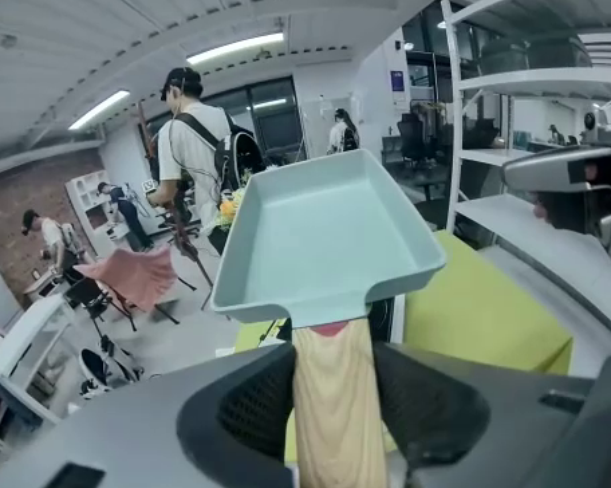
Comparing the spot at pixel (172, 287) and the spot at pixel (473, 207), the more distant object is the spot at pixel (172, 287).
Seen from the camera, the spot at pixel (421, 109) lies at a depth of three hundred fifty-four centimetres.
The estimated depth of the spot at pixel (436, 119) from the camera is three hundred eighty-one centimetres.
